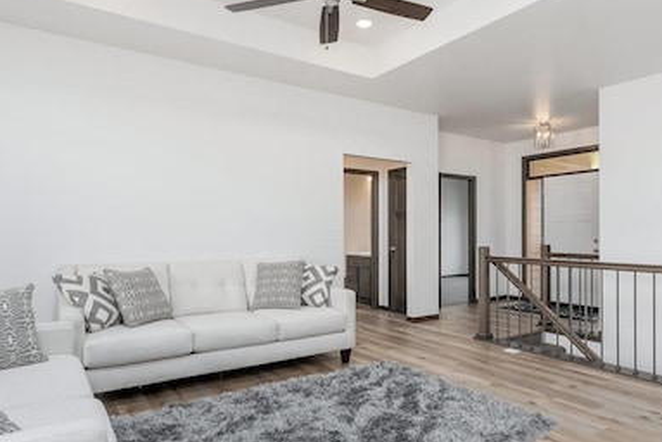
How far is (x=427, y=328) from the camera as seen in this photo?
17.8 feet

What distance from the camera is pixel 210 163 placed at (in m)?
4.43

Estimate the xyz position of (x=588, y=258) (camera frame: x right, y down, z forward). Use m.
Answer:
(3.62, 0.52, 6.32)

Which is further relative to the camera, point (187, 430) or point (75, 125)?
point (75, 125)

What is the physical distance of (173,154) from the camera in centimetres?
426

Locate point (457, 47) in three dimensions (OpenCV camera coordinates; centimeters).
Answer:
(105, -143, 381)

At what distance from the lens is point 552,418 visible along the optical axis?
275cm

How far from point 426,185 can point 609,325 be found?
262cm

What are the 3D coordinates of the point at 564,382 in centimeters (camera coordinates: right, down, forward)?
(179, 124, 344)

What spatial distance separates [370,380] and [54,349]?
2.06m

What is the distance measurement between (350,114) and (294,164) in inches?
38.0

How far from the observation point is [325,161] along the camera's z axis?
16.8ft

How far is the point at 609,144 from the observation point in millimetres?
4700

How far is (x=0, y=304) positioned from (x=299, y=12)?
2.99 meters

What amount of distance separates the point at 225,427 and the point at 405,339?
8.67 ft

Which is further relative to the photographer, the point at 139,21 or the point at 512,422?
the point at 139,21

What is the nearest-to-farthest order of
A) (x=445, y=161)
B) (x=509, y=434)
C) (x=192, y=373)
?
(x=509, y=434) → (x=192, y=373) → (x=445, y=161)

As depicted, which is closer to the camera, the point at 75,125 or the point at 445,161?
the point at 75,125

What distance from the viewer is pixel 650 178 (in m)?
4.36

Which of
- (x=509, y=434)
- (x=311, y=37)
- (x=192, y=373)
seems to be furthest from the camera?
(x=311, y=37)

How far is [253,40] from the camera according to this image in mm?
3982

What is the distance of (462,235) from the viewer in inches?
296

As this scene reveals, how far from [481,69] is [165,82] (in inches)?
113
